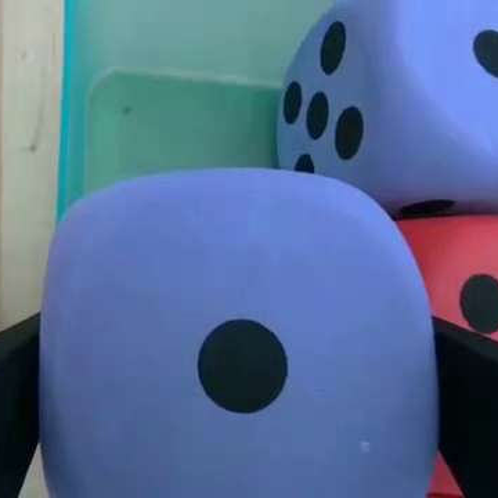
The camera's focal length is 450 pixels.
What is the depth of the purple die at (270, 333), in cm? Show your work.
True size ~ 7.3 cm
Edges: (43, 333), (432, 333)
Apparent size = 432 - 43 = 389 px
Distance from the camera = focal length * true size / apparent size = 450 * 7.3 / 389 = 8.4 cm
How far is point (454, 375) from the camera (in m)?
0.084
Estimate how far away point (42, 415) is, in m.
0.082
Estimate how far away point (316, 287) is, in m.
0.081
